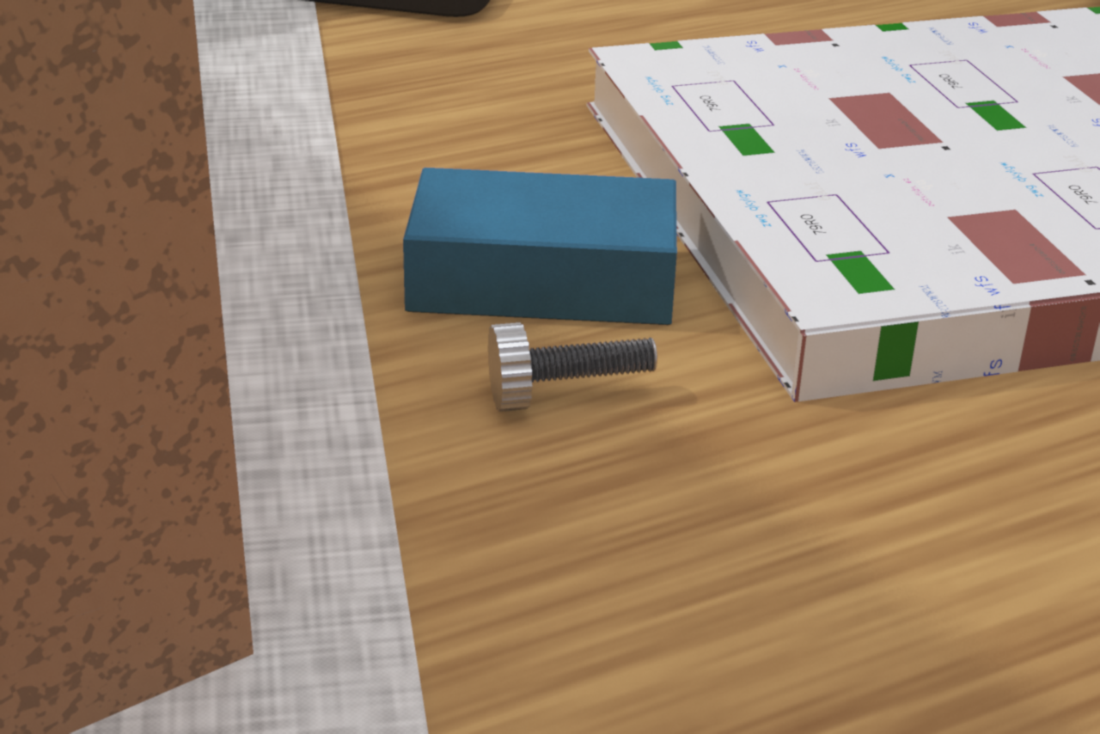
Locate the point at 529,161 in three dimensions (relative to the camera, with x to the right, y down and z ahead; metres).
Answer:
(-0.006, -0.059, 0.485)

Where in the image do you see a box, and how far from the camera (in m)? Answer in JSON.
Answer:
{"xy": [541, 246], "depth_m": 0.400}

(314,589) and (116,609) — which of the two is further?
(314,589)

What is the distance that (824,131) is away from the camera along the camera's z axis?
0.462m

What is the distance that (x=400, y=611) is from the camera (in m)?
0.317

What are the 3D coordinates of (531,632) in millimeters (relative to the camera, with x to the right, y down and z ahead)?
(-3, 49, 316)

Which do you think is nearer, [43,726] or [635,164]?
[43,726]

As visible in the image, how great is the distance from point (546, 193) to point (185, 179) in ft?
0.582

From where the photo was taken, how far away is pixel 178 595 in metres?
0.289

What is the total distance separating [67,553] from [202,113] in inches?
2.95

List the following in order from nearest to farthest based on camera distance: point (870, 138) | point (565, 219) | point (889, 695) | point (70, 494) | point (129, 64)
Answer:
point (129, 64), point (70, 494), point (889, 695), point (565, 219), point (870, 138)

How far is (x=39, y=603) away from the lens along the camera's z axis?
27.2 centimetres

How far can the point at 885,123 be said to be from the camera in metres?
0.468

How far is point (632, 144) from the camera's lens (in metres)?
0.485

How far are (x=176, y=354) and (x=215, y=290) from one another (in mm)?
12

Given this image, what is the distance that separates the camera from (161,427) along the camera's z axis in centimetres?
27.1

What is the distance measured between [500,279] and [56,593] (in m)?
0.159

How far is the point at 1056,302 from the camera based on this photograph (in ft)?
1.277
